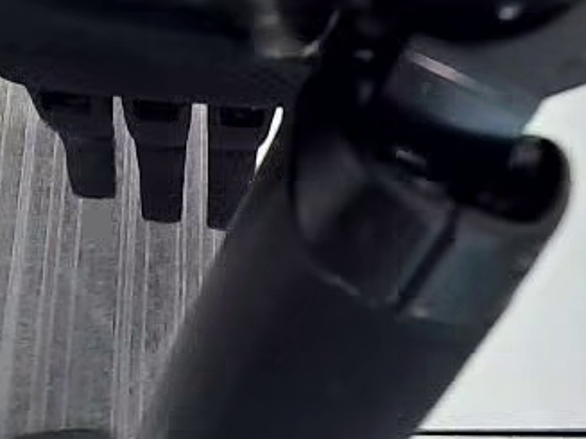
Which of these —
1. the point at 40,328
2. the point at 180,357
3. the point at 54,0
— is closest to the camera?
the point at 54,0

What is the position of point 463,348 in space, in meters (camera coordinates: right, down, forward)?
(0.019, 0.014, 0.063)

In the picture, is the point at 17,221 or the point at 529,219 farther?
the point at 17,221

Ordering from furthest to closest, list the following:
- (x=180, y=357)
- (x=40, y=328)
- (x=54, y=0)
(x=40, y=328) > (x=180, y=357) > (x=54, y=0)

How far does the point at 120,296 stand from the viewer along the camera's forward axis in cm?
61.1

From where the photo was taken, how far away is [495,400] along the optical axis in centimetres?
29.8

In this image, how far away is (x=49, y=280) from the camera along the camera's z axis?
590mm

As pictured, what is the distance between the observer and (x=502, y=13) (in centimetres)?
5.7

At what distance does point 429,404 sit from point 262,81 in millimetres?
44

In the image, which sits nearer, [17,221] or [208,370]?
[208,370]

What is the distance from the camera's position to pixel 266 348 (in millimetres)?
62

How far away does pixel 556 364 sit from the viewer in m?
0.260

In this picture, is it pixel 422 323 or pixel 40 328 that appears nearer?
pixel 422 323

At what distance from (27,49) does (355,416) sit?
2.26 inches

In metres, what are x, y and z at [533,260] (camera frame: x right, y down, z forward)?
(0.025, 0.004, 0.060)

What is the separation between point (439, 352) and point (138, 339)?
59.1 cm

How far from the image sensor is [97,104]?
105 mm

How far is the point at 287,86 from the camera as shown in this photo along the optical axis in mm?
68

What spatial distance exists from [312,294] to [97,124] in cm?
7.8

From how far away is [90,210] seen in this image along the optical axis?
62.9 centimetres

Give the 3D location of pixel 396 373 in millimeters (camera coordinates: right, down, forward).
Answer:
(11, 17, 62)

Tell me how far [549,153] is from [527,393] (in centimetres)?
24.9
